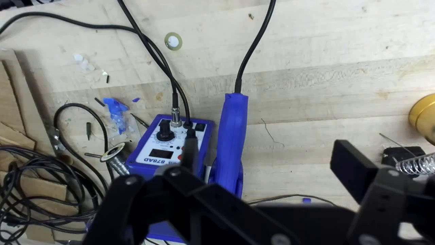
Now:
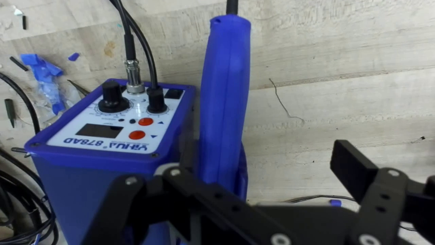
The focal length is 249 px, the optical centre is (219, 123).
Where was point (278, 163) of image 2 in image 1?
[267, 172]
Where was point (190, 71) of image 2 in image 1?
[210, 111]
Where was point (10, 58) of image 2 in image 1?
[94, 98]
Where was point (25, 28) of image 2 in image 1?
[107, 82]
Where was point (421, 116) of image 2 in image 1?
[361, 146]
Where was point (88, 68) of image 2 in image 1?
[144, 106]
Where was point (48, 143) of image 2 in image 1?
[136, 161]
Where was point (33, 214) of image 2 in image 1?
[94, 198]
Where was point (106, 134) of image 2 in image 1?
[165, 156]
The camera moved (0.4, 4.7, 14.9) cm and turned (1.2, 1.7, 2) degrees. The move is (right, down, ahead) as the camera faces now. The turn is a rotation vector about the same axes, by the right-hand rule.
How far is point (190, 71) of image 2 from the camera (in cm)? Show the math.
In image 1: (210, 111)
Lens distortion: small
Without the rotation = (210, 111) rotated by (-1.2, -1.7, -2) degrees = (202, 117)
Disparity in y = 117 - 71 = 46 px
Pixels from centre = 117 - 123 = -6 px
Depth = (focal length × move down - pixels from centre × move ahead) / disparity = (249 × 4.7 - (-6) × 14.9) / 46 = (1170.3 - (-89.4)) / 46 = 1259.7 / 46 = 27.4 cm
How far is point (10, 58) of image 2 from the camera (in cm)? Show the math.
In image 1: (94, 98)
Lens distortion: small
Without the rotation = (94, 98) rotated by (-1.2, -1.7, -2) degrees = (84, 107)
Disparity in x = 84 - 10 = 74 px
Pixels from centre = 84 - 219 = -135 px
Depth = (focal length × move right - pixels from centre × move ahead) / disparity = (249 × 0.4 - (-135) × 14.9) / 74 = (99.6 - (-2011.5)) / 74 = 2111.1 / 74 = 28.5 cm
